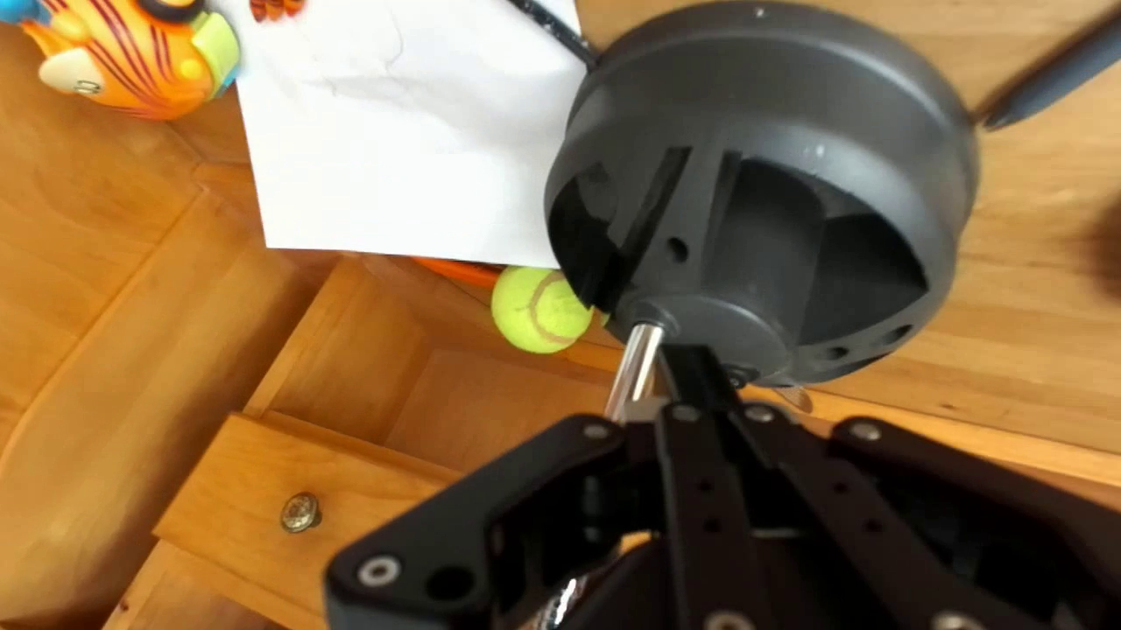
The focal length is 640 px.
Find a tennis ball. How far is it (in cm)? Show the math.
Pixel: (541, 311)
Opposite edges: (503, 271), (568, 347)
Apparent size = √((568 - 503)² + (347 - 271)²) = 100 px
Real size ≈ 6.1 cm
Depth = focal length × real size / apparent size = 640 × 6.1 / 100 = 39.0 cm
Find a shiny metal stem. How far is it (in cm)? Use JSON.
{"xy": [638, 364], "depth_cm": 23.8}
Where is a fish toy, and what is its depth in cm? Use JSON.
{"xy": [141, 53], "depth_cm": 30.2}
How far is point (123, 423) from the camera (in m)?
0.46
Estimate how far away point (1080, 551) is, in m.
0.09
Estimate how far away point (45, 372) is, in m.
0.41
